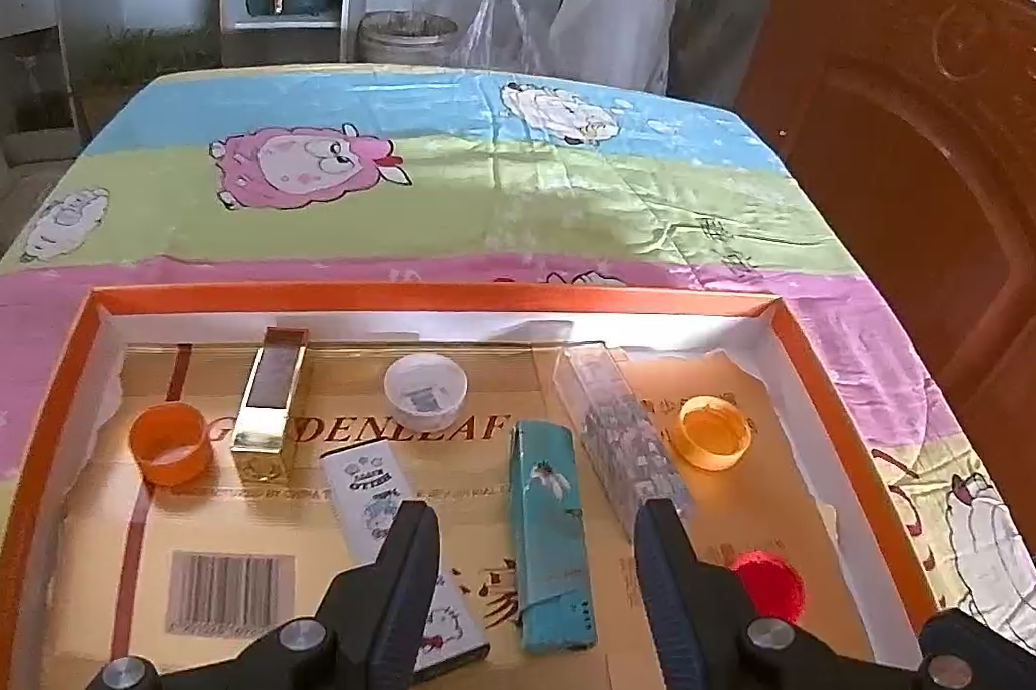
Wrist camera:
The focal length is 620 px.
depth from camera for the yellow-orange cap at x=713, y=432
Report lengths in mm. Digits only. 235
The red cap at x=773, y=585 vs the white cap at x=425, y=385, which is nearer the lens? red cap
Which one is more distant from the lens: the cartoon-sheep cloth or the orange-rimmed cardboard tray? cartoon-sheep cloth
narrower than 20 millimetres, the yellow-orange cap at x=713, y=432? no
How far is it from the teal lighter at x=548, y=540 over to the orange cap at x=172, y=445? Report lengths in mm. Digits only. 136
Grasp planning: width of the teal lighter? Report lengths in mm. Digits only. 23
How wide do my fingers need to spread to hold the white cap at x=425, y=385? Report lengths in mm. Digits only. 31
